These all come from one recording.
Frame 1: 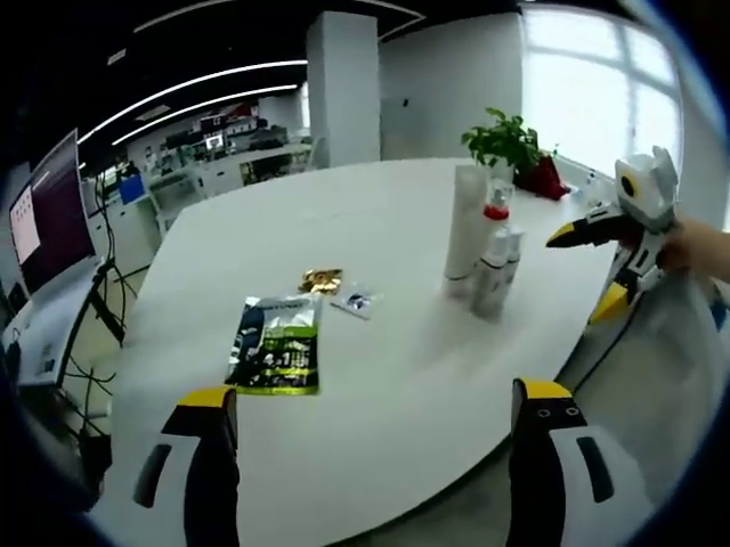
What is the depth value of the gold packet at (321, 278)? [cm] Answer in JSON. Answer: {"result_cm": 38.9}
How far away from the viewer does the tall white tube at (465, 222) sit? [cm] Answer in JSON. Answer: {"result_cm": 27.8}
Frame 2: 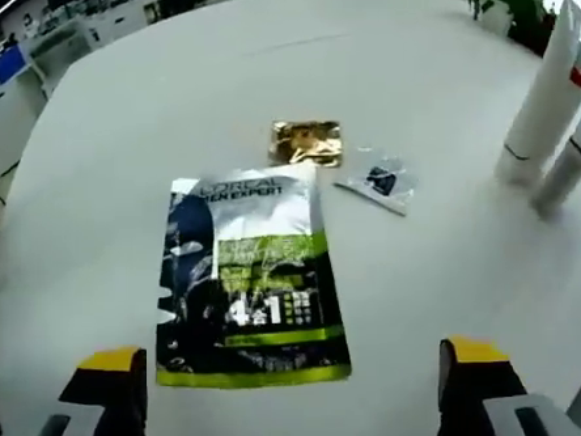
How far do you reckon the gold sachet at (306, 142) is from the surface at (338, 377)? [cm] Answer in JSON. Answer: {"result_cm": 19.3}
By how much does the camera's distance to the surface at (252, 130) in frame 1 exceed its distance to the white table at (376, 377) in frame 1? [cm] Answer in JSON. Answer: {"result_cm": 366.5}
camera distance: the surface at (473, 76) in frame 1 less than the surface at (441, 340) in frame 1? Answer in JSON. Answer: {"result": false}
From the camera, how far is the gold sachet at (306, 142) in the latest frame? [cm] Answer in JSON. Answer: {"result_cm": 24.6}
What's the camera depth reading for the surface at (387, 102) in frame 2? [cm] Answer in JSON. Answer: {"result_cm": 28.3}
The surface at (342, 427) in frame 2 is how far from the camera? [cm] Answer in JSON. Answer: {"result_cm": 12.0}
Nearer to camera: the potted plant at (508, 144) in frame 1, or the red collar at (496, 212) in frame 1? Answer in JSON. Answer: {"result": "red collar"}
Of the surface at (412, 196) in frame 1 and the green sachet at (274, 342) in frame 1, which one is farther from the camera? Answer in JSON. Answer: {"result": "surface at (412, 196) in frame 1"}
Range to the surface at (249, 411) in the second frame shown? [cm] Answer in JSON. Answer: {"result_cm": 12.8}
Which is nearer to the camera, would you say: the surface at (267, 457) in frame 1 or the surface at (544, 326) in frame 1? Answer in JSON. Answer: {"result": "surface at (267, 457) in frame 1"}
